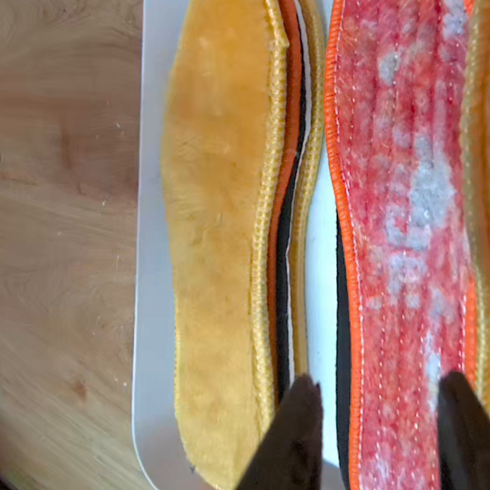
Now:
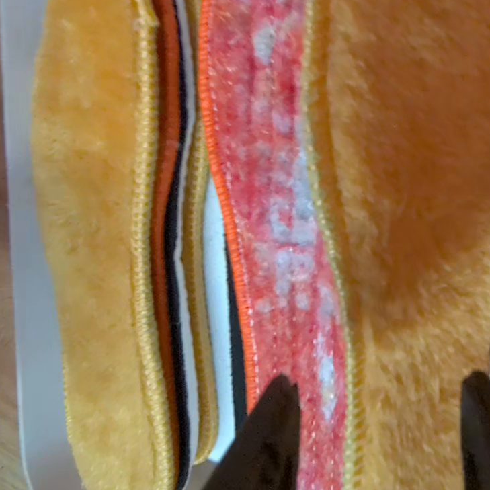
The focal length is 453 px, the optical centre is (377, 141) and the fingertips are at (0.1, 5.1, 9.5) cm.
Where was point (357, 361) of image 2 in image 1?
[488, 357]
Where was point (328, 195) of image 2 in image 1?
[479, 206]
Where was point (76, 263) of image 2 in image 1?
[198, 254]
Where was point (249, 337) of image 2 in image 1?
[358, 331]
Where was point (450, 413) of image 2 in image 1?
out of view
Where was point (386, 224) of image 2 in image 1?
out of view
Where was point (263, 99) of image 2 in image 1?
[385, 116]
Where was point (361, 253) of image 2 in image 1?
out of view
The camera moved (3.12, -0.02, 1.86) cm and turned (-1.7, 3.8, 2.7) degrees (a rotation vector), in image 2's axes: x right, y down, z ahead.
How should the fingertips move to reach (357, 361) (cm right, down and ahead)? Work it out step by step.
In image 1: (488, 357)
Lens distortion: small
Without the rotation = (488, 357) rotated by (1.7, -3.8, -2.7) degrees = (465, 333)
Shift in x = 465 - 357 = 108 px
Pixels from centre = 465 - 377 = 88 px
Depth = (focal length × move right - pixels from centre × move ahead) / shift = (453 × 3.12 - 88 × 1.86) / 108 = (1413.36 - 163.68) / 108 = 1249.68 / 108 = 11.6 cm
Right of the camera ≈ -0.5 cm
Down from the camera ≈ 5.3 cm
From the fingertips = (right, down, depth) - fingertips = (-0.5, 5.3, 11.6) - (0.1, 5.1, 9.5) = (-0.6, 0.2, 2.1) cm
Between the fingers? no
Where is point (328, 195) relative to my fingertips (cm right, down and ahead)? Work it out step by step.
In image 1: (479, 206)
Lens distortion: small
Without the rotation = (479, 206) rotated by (1.7, -3.8, -2.7) degrees = (450, 188)
Shift in x = 450 - 328 = 122 px
Pixels from centre = 450 - 377 = 73 px
Depth = (focal length × move right - pixels from centre × move ahead) / shift = (453 × 3.12 - 73 × 1.86) / 122 = (1413.36 - 135.78) / 122 = 1277.58 / 122 = 10.5 cm
Right of the camera = (x - centre x) × depth / focal length = (328 - 377) × 10.5 / 453 = -1.1 cm
Down from the camera = (y - centre y) × depth / focal length = (195 - 141) × 10.5 / 453 = 1.3 cm
From the fingertips = (right, down, depth) - fingertips = (-1.1, 1.3, 10.5) - (0.1, 5.1, 9.5) = (-1.2, -3.8, 1.0) cm
Between the fingers? no
